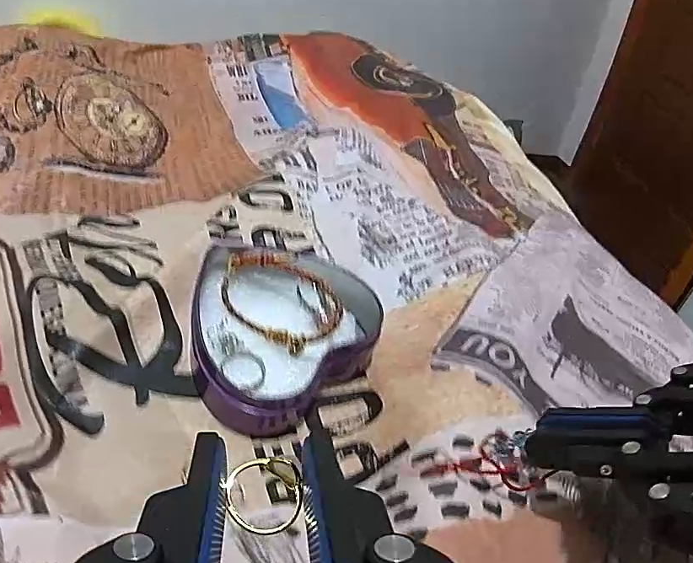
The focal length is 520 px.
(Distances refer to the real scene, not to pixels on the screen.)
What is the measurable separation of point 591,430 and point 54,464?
0.736ft

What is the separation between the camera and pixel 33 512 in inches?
6.49

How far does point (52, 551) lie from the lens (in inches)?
6.13

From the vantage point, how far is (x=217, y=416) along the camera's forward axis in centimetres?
23.8

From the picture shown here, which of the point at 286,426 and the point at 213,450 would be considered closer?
the point at 213,450

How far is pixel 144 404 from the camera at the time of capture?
0.765ft

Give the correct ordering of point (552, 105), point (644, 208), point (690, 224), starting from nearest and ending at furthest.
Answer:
point (690, 224) < point (644, 208) < point (552, 105)

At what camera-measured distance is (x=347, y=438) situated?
0.810 feet

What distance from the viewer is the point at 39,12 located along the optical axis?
3.292 ft

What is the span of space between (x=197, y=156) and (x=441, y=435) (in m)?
0.431

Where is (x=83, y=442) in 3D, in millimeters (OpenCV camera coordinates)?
(-119, 73, 206)

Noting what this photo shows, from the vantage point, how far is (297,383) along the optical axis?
0.235m

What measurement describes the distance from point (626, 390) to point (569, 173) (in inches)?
85.68

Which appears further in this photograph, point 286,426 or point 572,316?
point 572,316

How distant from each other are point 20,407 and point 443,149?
56.7 cm

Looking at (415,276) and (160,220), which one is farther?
(160,220)

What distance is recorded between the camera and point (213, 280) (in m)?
0.268

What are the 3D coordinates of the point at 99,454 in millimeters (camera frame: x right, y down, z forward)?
(-110, 78, 204)

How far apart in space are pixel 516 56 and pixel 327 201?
173.6cm

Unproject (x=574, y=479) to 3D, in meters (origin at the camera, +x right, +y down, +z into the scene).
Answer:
(0.111, 0.090, 0.215)

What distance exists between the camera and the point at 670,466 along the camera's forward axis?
5.57 inches

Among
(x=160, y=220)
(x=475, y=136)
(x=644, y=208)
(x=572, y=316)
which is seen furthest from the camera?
(x=644, y=208)

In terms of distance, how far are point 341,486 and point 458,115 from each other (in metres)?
0.689
